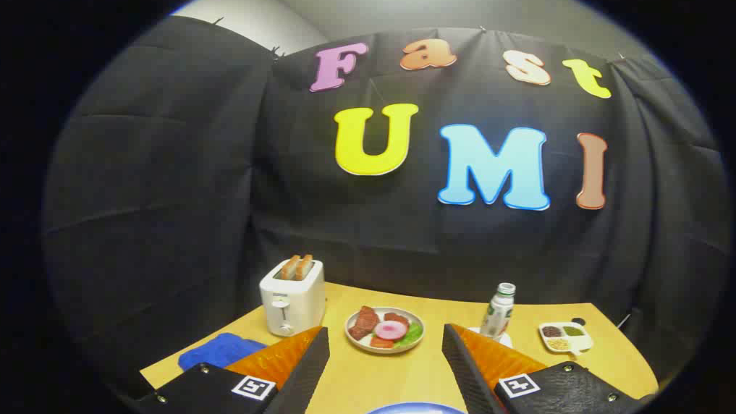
### From the camera, how far is pixel [232, 128]? [millimetres] Tell me briefly.
The depth of pixel [232, 128] is 822 mm.

### For the log: distance between the small bottle at pixel [498, 310] and the blue cloth at pixel [216, 351]? [millimetres] Use a full sentence.
The real-world distance between the small bottle at pixel [498, 310] and the blue cloth at pixel [216, 351] is approximately 588 mm.

### How far does the small bottle at pixel [498, 310] lie from the point of view of this shot? [millimetres] Use a full sentence.
The small bottle at pixel [498, 310] lies at roughly 382 mm from the camera.

### Tell me the distance between pixel [262, 306] and the wooden table at pixel [383, 383]. [millimetres] Use a full sentence.
Pixel [262, 306] and the wooden table at pixel [383, 383] are 472 mm apart.

### Would you say the blue cloth at pixel [216, 351] sits under 200 mm away from the camera? Answer yes or no.
No

### Please report the distance between the lens and the wooden table at pixel [383, 383]. [millimetres] Use a full sentence.
The distance between the lens and the wooden table at pixel [383, 383] is 327 mm.

